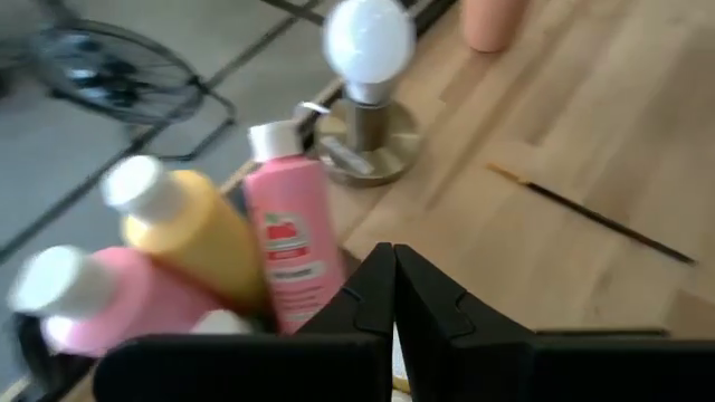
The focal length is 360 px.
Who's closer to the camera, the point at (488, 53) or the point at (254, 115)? the point at (488, 53)
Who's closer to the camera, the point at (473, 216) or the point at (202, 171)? the point at (473, 216)
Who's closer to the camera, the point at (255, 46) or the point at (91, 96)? the point at (91, 96)
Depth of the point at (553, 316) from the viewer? 0.9 ft
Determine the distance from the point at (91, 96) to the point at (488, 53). 4.7 ft
